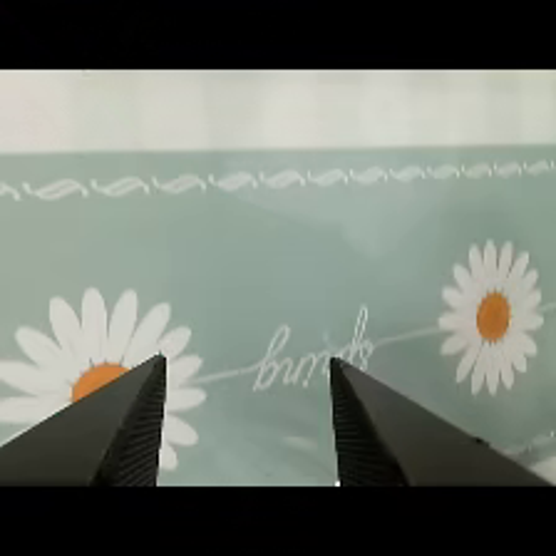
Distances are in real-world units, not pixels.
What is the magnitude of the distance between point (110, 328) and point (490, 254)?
0.996 feet

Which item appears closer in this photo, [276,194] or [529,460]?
[276,194]

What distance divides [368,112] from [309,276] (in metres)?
0.12

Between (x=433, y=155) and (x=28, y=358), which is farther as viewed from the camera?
(x=433, y=155)

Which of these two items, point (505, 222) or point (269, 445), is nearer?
point (269, 445)

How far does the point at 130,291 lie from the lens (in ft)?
1.09

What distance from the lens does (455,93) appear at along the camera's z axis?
434 millimetres

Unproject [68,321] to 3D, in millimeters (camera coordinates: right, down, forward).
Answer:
(-102, 18, 317)

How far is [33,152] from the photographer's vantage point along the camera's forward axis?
301 millimetres

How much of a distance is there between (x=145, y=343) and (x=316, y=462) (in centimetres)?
14.9

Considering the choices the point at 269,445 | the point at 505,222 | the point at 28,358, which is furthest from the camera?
the point at 505,222

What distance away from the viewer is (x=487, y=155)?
0.46 meters

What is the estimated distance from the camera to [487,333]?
0.48 metres

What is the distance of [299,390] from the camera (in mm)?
393

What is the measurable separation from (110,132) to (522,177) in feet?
1.09

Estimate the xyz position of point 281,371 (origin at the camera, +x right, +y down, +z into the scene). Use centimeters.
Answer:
(1.5, 5.4, 38.5)

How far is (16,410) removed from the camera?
1.009 ft

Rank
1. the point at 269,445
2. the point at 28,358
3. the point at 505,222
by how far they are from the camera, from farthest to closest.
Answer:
the point at 505,222, the point at 269,445, the point at 28,358

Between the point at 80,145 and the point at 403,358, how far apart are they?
266 mm

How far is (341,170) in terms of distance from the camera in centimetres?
39.4

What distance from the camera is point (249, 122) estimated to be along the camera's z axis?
357 millimetres

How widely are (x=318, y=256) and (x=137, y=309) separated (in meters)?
0.13

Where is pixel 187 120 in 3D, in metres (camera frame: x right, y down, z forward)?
(-0.041, -0.095, 0.338)
